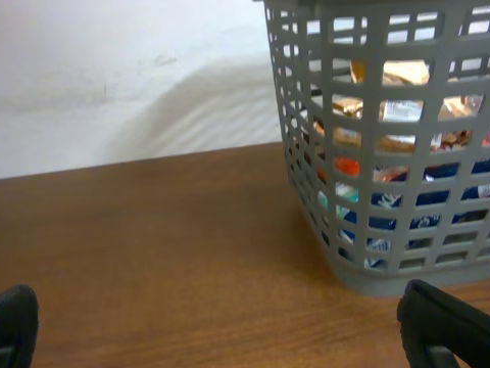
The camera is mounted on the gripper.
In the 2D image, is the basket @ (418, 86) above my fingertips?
yes
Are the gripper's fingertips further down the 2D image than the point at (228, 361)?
no
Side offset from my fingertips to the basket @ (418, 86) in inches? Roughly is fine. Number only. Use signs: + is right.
+4
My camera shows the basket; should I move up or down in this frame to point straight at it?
up
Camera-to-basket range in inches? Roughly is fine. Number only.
7
